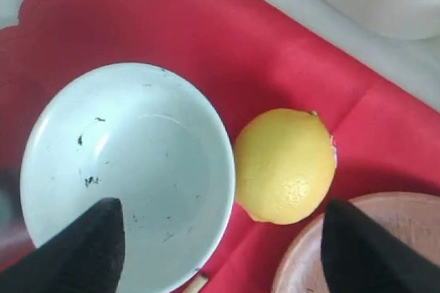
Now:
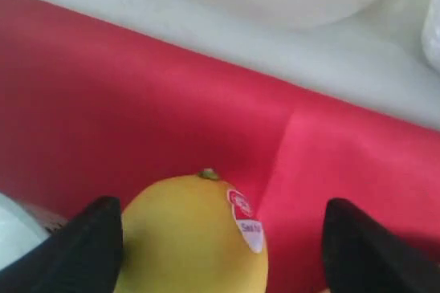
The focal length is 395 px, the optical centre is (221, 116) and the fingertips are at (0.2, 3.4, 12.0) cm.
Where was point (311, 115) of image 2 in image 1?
[382, 94]
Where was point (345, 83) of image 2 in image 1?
[406, 80]
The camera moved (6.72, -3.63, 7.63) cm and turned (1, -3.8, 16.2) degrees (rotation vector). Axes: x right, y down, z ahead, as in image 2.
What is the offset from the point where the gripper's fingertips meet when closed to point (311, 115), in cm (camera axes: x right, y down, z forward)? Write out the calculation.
Same point in image 1: (382, 94)
Lens distortion: small
Without the rotation = (382, 94) rotated by (-1, 3.8, -16.2) degrees = (401, 51)
Disparity in x = 401 - 311 = 90 px
Pixels from centre = 401 - 221 = 180 px
Depth = (focal length · move right - pixels from centre · move ahead) / disparity = (395 · 6.72 - 180 · 7.63) / 90 = (2654.4 - 1373.4) / 90 = 1281 / 90 = 14.2 cm
Right of the camera = (x - centre x) · depth / focal length = (311 - 221) · 14.2 / 395 = 3.2 cm
Down from the camera = (y - centre y) · depth / focal length = (115 - 116) · 14.2 / 395 = 0.0 cm
From the fingertips = (right, down, depth) - fingertips = (3.2, 0.0, 14.2) - (0.2, 3.4, 12.0) = (3.0, -3.4, 2.2) cm
If I closed now, would that point be between the fingertips? no
